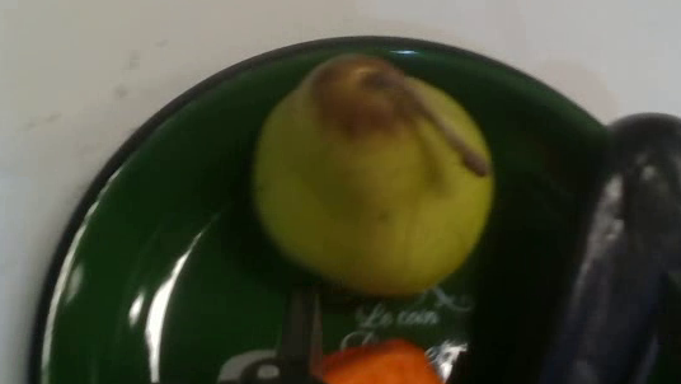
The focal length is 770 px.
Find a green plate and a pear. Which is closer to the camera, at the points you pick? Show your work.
Green plate: at (167, 280), depth ≈ 26.7 cm
Pear: at (372, 178), depth ≈ 21.1 cm
Compare the depths: 21.1 < 26.7
Closer: pear
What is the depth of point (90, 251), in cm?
25.0
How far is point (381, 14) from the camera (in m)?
0.32
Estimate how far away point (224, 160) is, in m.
0.27
